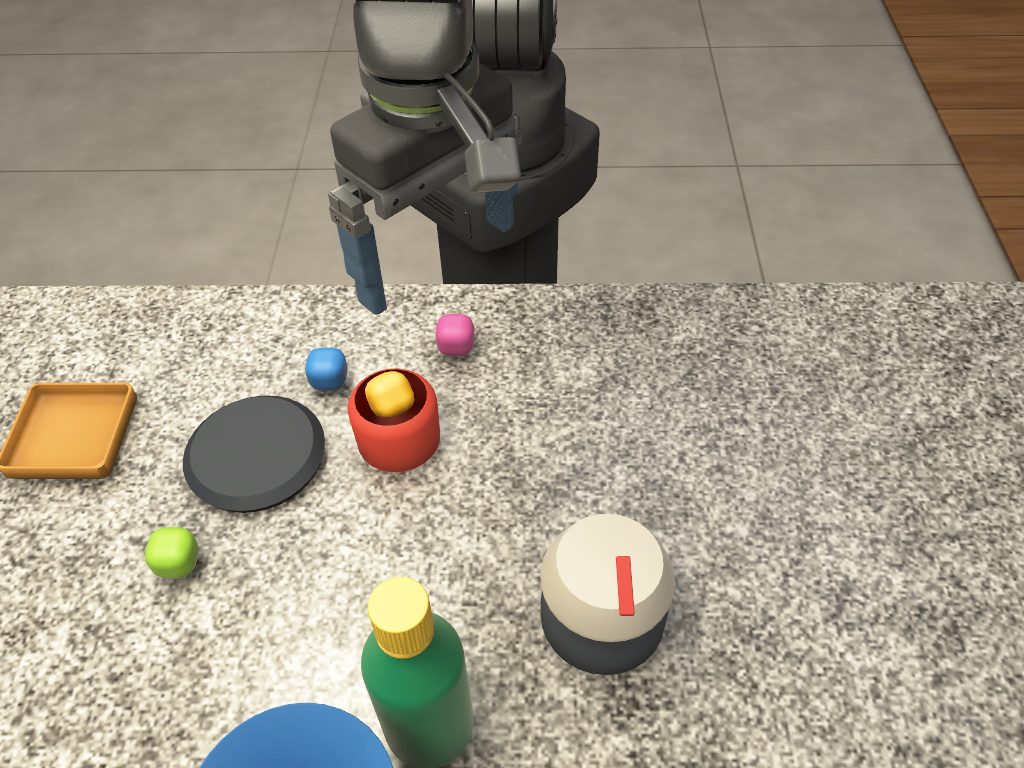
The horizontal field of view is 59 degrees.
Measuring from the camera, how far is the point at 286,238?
2.311m

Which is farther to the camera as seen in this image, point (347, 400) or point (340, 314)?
point (340, 314)

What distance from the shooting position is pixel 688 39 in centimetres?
287.5

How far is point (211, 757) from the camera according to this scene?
504 millimetres

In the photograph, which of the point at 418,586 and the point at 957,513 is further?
the point at 957,513

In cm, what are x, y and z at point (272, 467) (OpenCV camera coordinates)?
(-19.2, 6.7, 72.8)

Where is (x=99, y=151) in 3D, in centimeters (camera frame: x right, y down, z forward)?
(-116.3, -65.5, 256.1)

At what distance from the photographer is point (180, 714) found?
61.9 centimetres

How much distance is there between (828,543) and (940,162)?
6.931ft

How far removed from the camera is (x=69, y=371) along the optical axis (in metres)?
0.818

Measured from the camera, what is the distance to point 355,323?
84.9cm

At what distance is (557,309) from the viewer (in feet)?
2.807

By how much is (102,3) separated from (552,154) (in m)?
2.661

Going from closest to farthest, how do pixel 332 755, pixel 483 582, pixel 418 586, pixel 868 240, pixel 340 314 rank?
pixel 418 586
pixel 332 755
pixel 483 582
pixel 340 314
pixel 868 240

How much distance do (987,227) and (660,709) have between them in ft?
6.854

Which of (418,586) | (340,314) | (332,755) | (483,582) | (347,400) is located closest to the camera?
(418,586)

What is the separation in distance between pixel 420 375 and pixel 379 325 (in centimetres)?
12.6

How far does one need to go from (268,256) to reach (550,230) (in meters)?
1.242

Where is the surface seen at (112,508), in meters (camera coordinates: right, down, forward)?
(-0.319, 0.099, 0.725)

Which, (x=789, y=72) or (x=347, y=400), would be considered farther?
(x=789, y=72)

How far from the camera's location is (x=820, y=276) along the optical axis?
2185mm

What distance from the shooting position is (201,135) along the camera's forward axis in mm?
2600

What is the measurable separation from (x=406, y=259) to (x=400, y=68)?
1773mm
